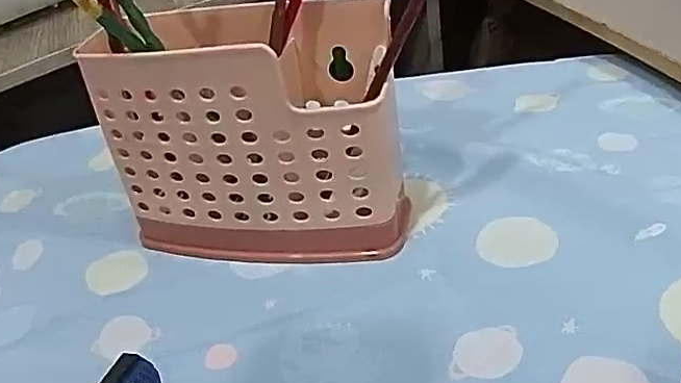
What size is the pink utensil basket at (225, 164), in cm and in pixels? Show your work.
Physical size ≈ 16.1 cm
Opposite edges: (230, 6), (253, 260)
Size in the image = sqrt((253 - 230)^2 + (260 - 6)^2) = 255 px
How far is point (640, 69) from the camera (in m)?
0.58
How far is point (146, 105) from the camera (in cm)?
34.9
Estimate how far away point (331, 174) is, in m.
0.37
